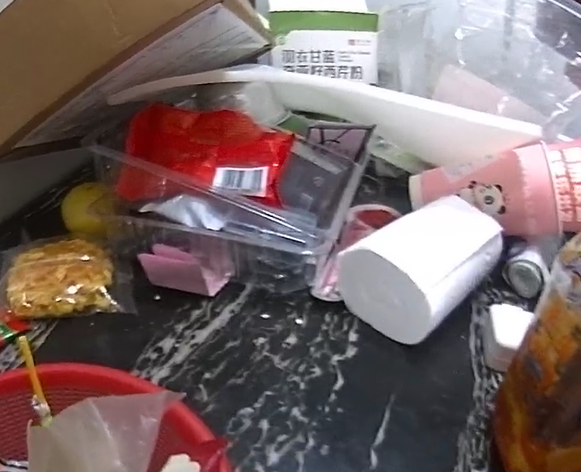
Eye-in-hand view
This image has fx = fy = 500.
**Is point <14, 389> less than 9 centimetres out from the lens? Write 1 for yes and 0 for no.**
0

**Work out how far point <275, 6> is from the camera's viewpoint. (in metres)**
0.542 metres

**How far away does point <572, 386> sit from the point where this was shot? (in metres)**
0.201 metres

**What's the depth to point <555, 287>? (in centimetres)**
22.3 centimetres

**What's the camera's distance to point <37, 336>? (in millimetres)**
318 millimetres

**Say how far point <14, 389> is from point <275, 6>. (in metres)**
0.495 metres

